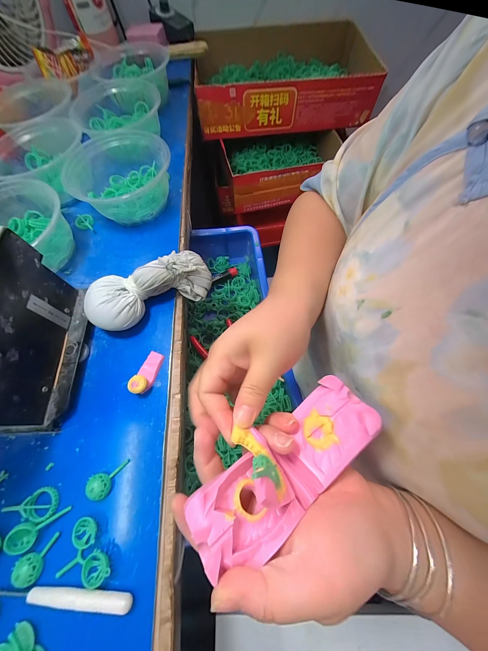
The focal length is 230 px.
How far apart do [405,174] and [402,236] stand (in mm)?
49

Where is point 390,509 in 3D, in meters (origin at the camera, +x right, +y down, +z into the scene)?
(0.091, 0.114, 0.144)

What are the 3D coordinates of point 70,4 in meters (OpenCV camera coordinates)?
(-0.324, -0.598, 0.432)

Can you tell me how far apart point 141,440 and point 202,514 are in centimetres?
12.8

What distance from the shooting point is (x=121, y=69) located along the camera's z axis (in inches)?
16.01

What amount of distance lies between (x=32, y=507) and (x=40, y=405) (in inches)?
3.35

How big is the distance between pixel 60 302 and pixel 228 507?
0.849 feet

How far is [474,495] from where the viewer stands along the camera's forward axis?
13.3cm

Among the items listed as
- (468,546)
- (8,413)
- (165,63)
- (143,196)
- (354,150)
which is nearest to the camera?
(468,546)

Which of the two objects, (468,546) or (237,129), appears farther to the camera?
(237,129)

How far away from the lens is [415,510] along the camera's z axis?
6.12 inches

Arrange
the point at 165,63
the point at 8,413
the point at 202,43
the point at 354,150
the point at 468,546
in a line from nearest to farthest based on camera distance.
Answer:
the point at 468,546 → the point at 8,413 → the point at 354,150 → the point at 165,63 → the point at 202,43

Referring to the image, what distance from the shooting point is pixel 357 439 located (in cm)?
14.8

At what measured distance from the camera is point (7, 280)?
191mm

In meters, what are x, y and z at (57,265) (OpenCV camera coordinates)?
(-0.241, -0.077, 0.299)

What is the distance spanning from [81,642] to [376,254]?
0.368 m

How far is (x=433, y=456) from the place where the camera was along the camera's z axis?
14.6 centimetres

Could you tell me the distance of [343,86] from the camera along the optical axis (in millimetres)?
483

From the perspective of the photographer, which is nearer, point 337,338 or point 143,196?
point 337,338

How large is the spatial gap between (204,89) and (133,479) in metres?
0.681

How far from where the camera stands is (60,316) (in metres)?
0.249

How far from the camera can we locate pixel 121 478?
21.4cm

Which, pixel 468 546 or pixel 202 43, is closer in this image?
pixel 468 546
